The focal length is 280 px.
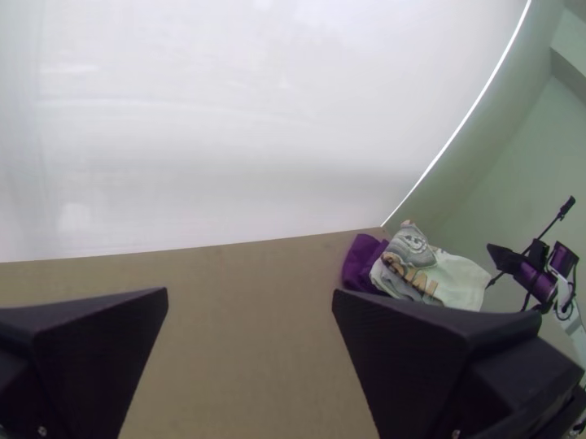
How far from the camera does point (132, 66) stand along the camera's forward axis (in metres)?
0.331

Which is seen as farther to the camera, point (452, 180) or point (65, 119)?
point (452, 180)

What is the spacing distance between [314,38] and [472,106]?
2.666ft

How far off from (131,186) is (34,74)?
0.998 feet

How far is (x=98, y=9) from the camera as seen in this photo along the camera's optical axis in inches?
9.20

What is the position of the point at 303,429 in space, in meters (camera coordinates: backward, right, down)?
(-0.373, 0.032, 0.348)

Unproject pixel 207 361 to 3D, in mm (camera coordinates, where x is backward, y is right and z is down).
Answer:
(-391, -128, 227)

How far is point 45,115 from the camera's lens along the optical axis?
29.3 cm

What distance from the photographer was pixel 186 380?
35.1cm

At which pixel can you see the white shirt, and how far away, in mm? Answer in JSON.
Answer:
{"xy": [461, 280], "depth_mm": 613}

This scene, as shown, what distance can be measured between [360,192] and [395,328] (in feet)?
2.970

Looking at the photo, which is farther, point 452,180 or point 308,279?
point 452,180

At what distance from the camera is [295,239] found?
27.16 inches

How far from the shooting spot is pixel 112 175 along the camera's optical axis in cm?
45.2

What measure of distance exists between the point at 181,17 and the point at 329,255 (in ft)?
1.995

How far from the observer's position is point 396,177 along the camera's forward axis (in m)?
0.995

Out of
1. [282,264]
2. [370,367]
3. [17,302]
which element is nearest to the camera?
[370,367]

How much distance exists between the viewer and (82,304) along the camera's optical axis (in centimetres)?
5.7
